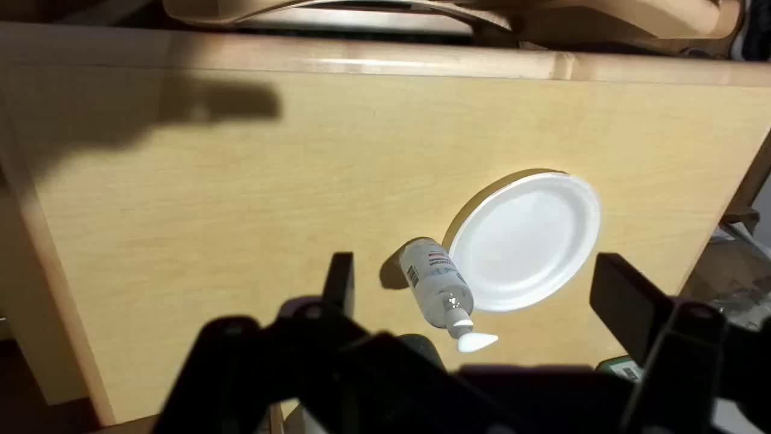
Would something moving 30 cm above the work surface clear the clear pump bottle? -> yes
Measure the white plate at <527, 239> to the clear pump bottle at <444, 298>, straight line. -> 18.8 cm
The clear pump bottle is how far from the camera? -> 46.5 cm
